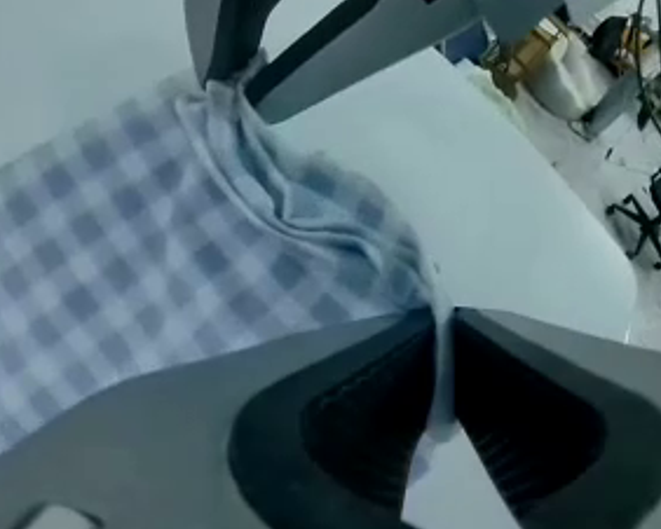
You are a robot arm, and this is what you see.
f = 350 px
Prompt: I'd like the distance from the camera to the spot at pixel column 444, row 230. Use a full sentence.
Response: From the viewpoint of this photo, the spot at pixel column 444, row 230 is 0.254 m away.

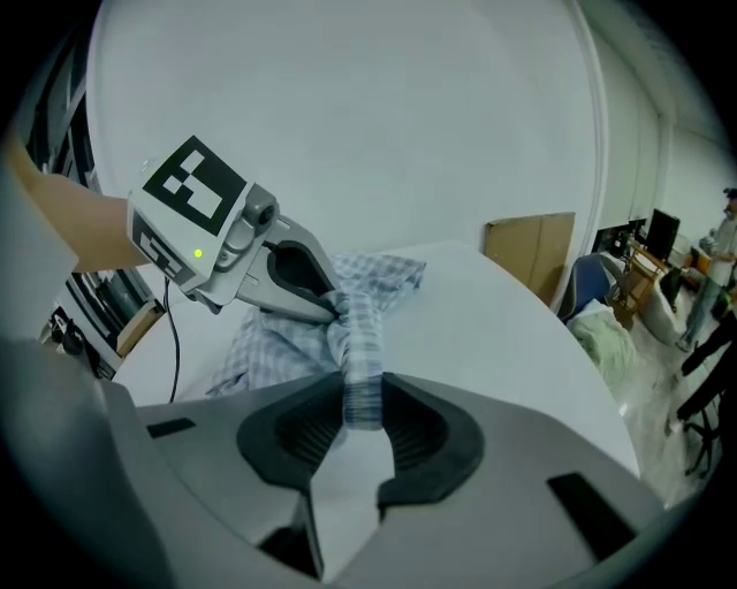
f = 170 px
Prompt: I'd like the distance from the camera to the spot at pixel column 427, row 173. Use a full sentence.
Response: From the viewpoint of this photo, the spot at pixel column 427, row 173 is 0.432 m away.

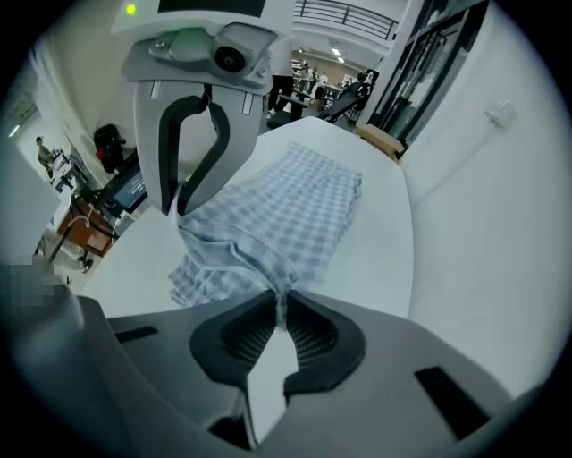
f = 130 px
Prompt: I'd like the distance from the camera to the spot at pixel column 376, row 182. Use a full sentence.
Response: From the viewpoint of this photo, the spot at pixel column 376, row 182 is 0.391 m away.

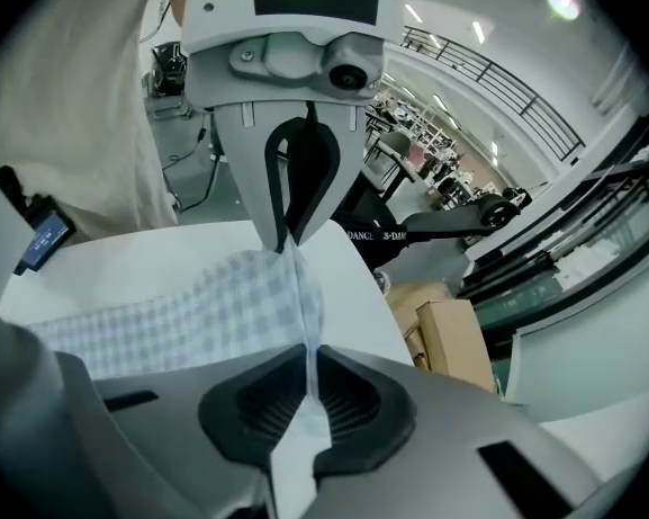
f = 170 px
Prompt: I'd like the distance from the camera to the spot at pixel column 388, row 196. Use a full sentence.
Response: From the viewpoint of this photo, the spot at pixel column 388, row 196 is 1.193 m away.

